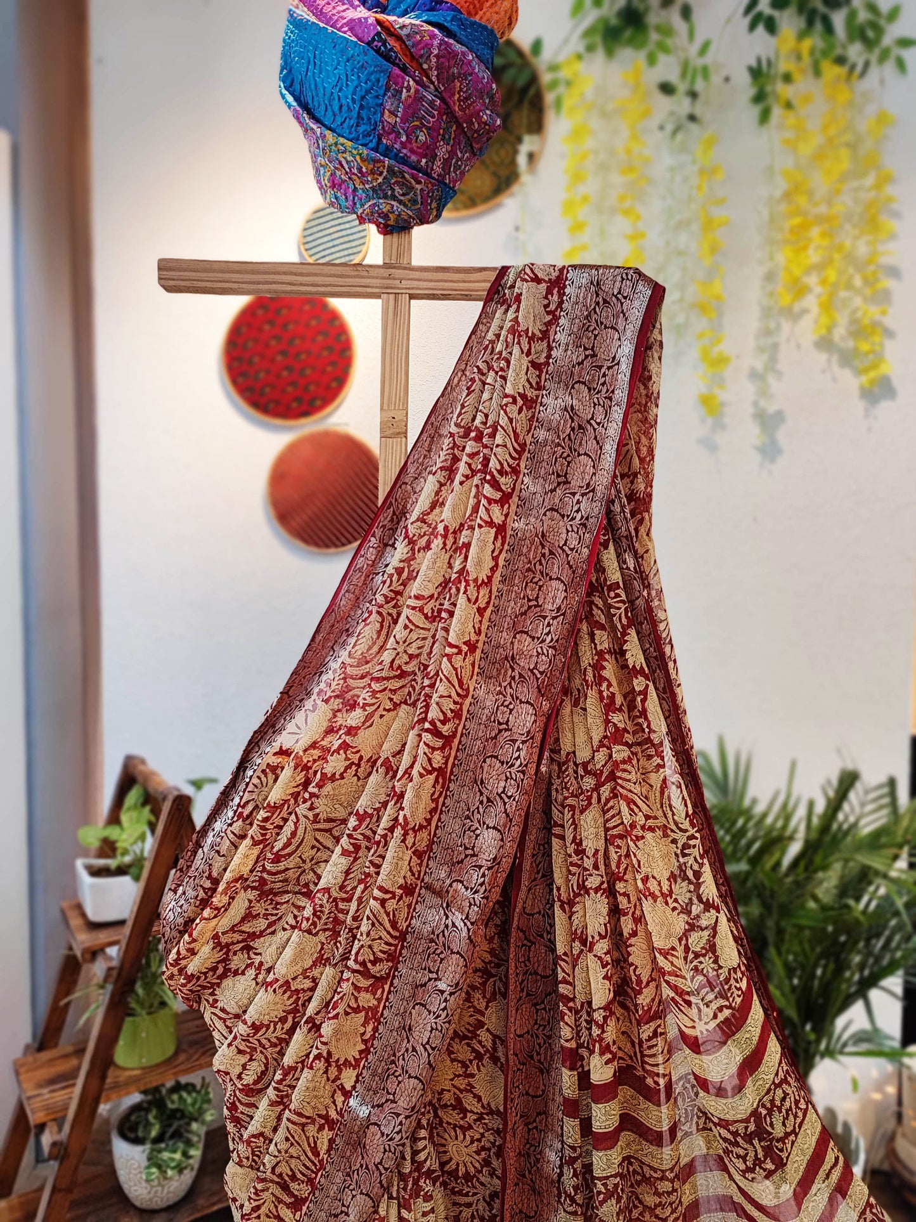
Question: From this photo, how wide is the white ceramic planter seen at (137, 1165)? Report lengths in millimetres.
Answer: 132 millimetres

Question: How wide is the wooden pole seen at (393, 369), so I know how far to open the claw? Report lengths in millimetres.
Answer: 29 millimetres

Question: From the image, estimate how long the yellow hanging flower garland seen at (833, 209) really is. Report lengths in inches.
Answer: 25.1 inches

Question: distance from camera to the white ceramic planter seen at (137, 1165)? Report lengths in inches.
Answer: 63.2 inches

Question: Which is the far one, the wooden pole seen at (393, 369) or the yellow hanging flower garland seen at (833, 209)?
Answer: The yellow hanging flower garland

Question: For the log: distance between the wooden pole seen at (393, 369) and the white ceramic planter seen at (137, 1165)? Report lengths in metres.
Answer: 1.191 metres

